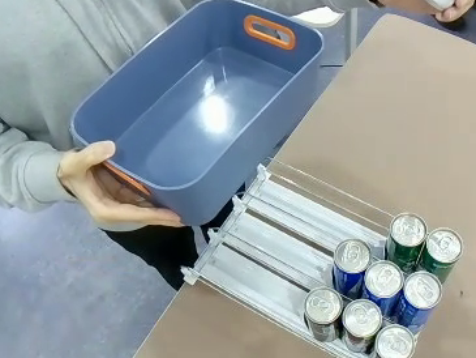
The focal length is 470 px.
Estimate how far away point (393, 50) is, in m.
0.96
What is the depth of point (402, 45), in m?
0.97
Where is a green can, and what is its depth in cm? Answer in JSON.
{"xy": [408, 230], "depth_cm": 63.1}
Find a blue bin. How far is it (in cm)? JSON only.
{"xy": [214, 93], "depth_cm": 63.1}
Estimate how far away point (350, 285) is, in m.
0.65
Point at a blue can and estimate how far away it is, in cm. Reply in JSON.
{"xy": [423, 286], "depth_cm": 59.5}
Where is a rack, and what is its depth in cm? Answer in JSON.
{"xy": [269, 254], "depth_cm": 77.8}
